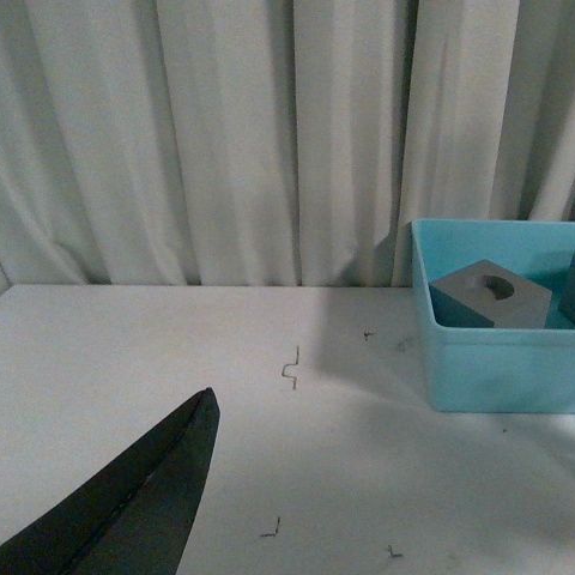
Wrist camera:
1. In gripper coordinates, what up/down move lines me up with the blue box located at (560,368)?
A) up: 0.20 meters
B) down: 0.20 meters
B
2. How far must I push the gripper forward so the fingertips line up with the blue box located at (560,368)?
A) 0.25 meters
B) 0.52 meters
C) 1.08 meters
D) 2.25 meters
A
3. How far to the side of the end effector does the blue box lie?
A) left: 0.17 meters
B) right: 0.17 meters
B
